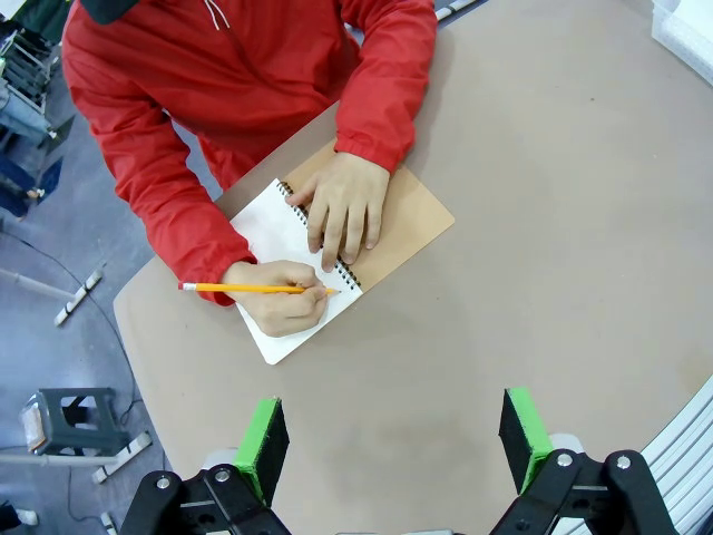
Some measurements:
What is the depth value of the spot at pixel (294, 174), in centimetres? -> approx. 54.0 centimetres
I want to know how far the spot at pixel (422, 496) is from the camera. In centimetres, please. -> approx. 37.4 centimetres
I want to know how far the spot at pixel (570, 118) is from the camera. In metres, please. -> approx. 0.437 metres
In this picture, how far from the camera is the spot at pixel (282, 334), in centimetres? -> approx. 45.2 centimetres
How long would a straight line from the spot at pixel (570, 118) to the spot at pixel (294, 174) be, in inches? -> approx. 14.8 inches
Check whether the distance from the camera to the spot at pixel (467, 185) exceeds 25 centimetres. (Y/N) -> Y
